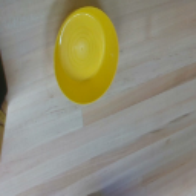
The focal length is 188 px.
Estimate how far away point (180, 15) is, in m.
0.40
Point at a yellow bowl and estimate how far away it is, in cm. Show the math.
Pixel: (86, 54)
Opposite edges: (54, 55), (117, 55)
Size in pixels = 117 - 54 = 63 px
Actual size ~ 11.4 cm
Distance from the camera = focal length * actual size / size in pixels = 188 * 11.4 / 63 = 34.0 cm
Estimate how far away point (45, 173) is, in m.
0.42
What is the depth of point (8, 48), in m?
0.31
